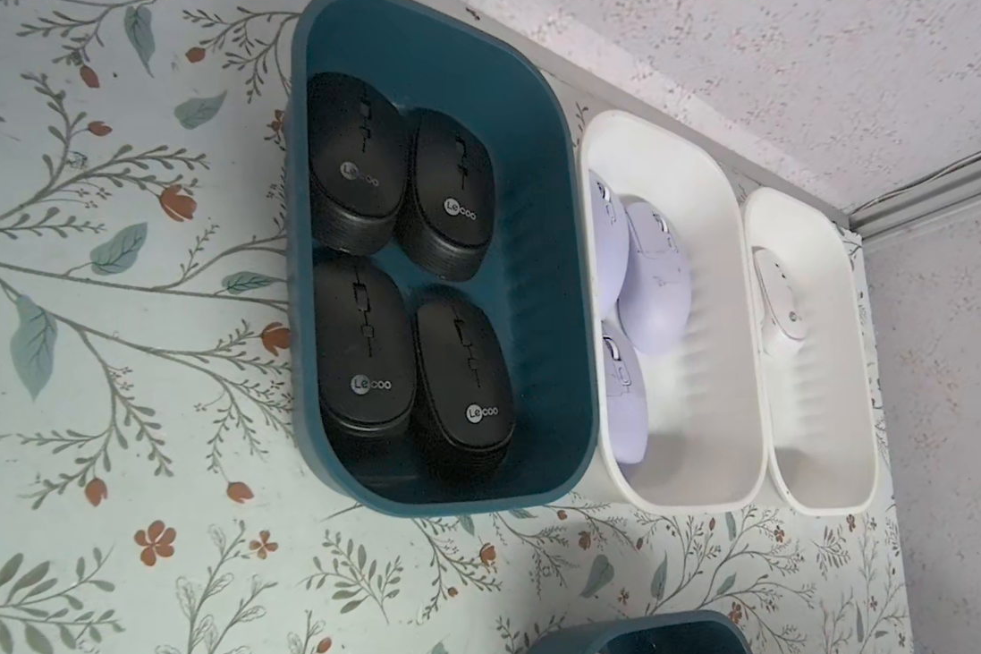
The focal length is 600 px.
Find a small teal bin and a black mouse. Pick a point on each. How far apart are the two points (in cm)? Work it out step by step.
Small teal bin: at (368, 34), depth ≈ 31.4 cm
Black mouse: at (356, 127), depth ≈ 32.4 cm
Gap in the image plane ≈ 4.3 cm
Depth gap = 32.4 - 31.4 = 1.0 cm
Straight-line distance = √(gap in the image plane² + depth gap²) = √(4.3² + 1.0²) = 4.4 cm
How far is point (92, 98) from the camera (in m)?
0.279
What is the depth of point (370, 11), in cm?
30.5
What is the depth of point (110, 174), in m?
0.278
